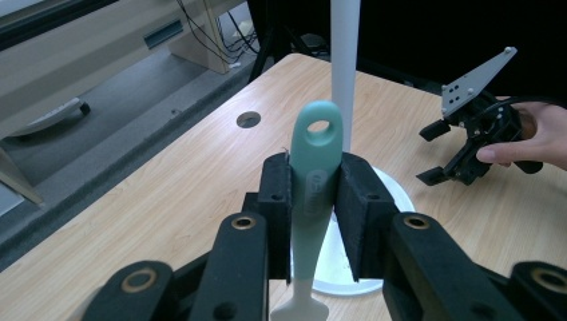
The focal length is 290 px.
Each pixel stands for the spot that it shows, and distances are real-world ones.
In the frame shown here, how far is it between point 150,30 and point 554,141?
1.552 metres

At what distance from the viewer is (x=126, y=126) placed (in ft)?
5.310

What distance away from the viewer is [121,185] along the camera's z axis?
0.511 metres

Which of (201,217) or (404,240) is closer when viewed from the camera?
(404,240)

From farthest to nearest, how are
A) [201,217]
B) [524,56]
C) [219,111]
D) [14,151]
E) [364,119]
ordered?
1. [14,151]
2. [524,56]
3. [219,111]
4. [364,119]
5. [201,217]

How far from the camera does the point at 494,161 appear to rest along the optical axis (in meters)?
0.347

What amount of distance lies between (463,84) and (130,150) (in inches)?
59.54

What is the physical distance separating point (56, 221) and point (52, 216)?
0.043 m

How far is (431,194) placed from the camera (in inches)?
16.61

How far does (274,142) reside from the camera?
537mm

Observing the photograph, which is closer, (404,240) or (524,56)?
(404,240)

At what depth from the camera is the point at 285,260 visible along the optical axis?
0.258ft

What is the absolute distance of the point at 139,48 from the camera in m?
1.393

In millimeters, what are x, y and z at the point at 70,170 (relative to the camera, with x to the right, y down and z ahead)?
(-1059, 53, 1435)

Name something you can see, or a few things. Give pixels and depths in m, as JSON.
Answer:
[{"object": "pole", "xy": [345, 66], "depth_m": 0.217}]

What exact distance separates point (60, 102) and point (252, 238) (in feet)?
5.032

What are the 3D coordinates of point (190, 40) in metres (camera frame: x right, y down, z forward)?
(-0.581, -0.756, 1.828)

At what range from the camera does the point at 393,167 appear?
0.466m
